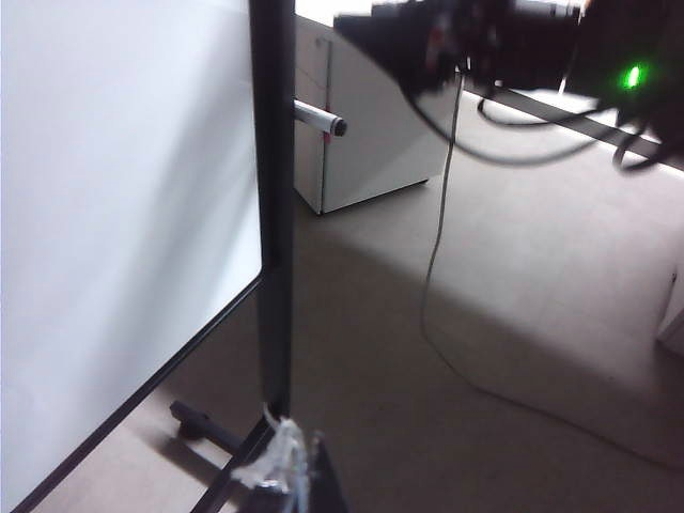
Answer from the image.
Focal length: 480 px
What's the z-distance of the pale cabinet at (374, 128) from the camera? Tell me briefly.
Close to 1489 millimetres.

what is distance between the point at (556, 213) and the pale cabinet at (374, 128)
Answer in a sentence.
I'd say 790 millimetres.

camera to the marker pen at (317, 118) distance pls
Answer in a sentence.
The depth is 429 millimetres.

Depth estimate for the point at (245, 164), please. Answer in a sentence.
I'd say 424 millimetres.

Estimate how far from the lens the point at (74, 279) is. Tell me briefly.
About 307 millimetres.

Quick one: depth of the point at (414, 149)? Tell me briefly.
About 1666 millimetres from the camera.

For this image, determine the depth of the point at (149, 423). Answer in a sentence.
I'd say 1124 millimetres.

